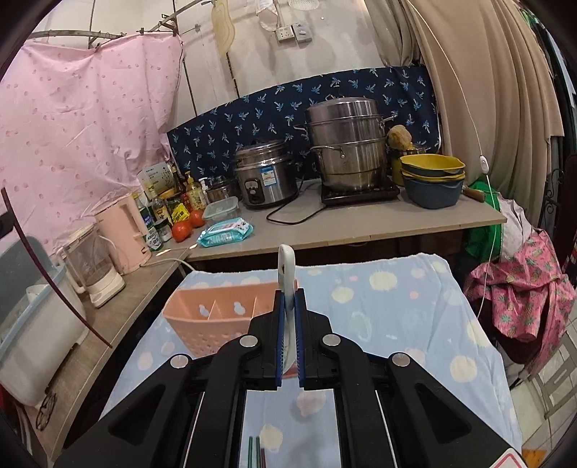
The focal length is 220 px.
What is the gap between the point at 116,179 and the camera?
756 millimetres

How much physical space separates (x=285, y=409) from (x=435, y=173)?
675 mm

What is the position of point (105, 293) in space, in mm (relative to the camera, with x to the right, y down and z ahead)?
(-557, 155, 491)

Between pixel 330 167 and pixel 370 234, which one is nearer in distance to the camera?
pixel 370 234

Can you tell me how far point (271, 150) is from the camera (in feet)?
2.702

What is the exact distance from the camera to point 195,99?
41.05 inches

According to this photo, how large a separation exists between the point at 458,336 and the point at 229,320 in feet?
1.168

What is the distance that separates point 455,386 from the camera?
0.654 feet

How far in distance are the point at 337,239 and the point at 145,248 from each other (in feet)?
2.153

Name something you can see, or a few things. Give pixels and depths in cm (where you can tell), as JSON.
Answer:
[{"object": "blender", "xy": [94, 274]}, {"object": "peach divided basket", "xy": [213, 317]}, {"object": "white utensil handle", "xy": [287, 261], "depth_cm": 11.2}, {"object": "counter", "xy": [361, 227], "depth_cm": 61.5}, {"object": "pink kettle", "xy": [123, 230], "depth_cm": 59.0}, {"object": "maroon chopstick", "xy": [47, 277]}]

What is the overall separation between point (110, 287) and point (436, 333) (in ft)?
2.729

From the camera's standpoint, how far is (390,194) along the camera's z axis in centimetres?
70.7

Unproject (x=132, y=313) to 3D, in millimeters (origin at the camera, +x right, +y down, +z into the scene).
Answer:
(-387, 176, 429)

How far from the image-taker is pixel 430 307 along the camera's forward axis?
344mm

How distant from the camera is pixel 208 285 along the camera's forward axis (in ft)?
1.803

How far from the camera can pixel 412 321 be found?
13.03 inches

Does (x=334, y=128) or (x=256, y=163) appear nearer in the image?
(x=334, y=128)

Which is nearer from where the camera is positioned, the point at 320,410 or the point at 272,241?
the point at 320,410
